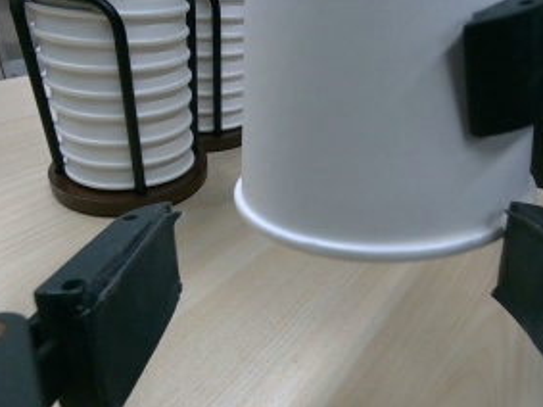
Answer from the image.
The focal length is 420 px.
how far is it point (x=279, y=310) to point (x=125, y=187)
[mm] 129 mm
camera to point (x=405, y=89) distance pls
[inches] 3.2 in
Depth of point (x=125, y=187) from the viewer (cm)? 26.9 cm
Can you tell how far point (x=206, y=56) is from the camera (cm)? 31.3 cm
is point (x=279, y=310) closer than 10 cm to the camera no
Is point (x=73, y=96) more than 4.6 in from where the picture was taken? yes
